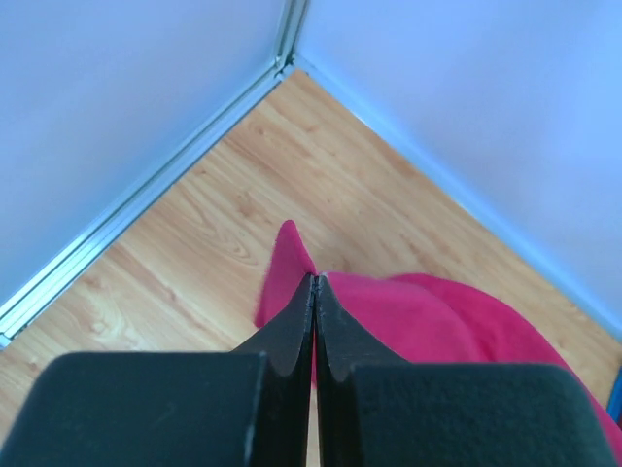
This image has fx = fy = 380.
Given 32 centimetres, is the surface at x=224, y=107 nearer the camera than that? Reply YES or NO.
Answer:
NO
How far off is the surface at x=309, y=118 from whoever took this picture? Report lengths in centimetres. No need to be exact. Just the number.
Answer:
68
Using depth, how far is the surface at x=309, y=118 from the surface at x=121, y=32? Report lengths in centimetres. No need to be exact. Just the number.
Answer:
36
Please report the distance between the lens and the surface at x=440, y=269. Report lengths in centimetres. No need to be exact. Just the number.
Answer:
67
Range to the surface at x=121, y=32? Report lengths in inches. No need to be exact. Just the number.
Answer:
14
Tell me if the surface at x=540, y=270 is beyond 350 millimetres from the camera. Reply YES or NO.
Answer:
YES
